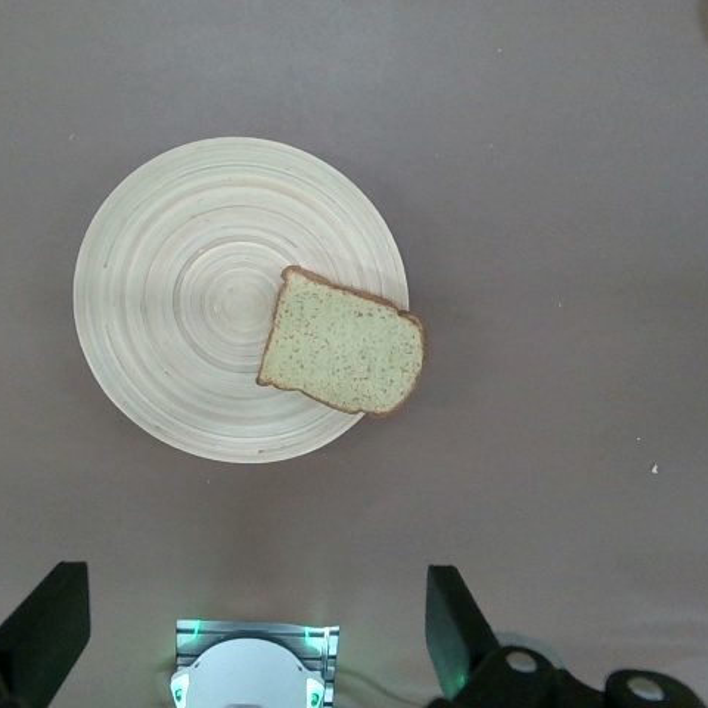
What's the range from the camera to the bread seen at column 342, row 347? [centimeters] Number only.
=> 51.3
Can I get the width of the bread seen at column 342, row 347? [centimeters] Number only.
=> 13.7
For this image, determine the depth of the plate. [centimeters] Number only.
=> 51.5
